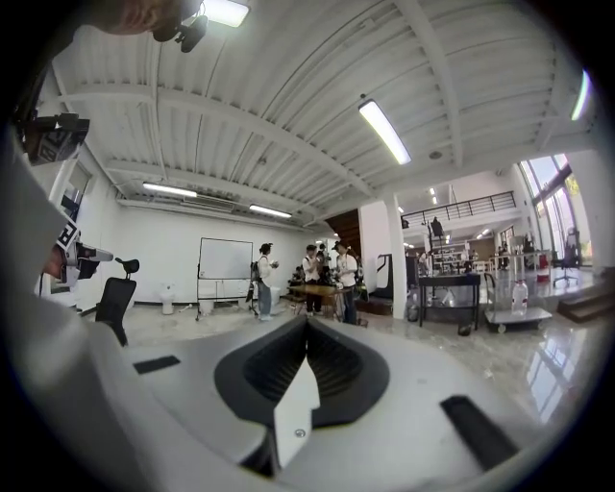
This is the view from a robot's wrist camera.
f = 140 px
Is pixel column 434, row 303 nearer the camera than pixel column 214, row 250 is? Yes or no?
yes
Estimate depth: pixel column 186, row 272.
about 319 cm
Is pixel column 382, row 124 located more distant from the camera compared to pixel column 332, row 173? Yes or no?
no
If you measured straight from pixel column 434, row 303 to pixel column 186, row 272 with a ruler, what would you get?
about 564 cm
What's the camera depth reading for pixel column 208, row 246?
about 282 cm
